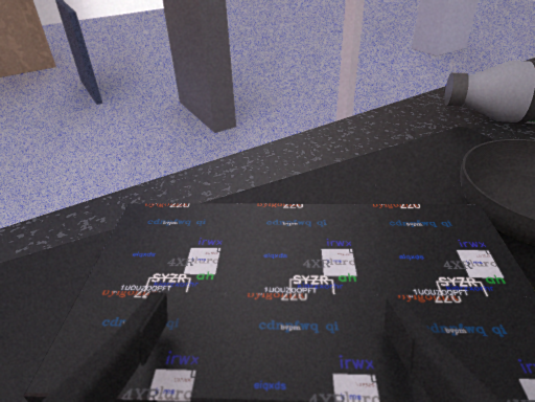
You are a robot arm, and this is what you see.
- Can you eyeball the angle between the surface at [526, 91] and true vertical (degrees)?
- About 22 degrees.
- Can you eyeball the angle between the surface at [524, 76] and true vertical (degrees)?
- About 49 degrees.
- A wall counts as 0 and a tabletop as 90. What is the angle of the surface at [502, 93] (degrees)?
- About 14 degrees.
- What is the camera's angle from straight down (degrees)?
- About 53 degrees.
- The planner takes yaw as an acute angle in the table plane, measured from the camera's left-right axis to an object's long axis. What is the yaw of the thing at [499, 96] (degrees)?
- About 12 degrees.
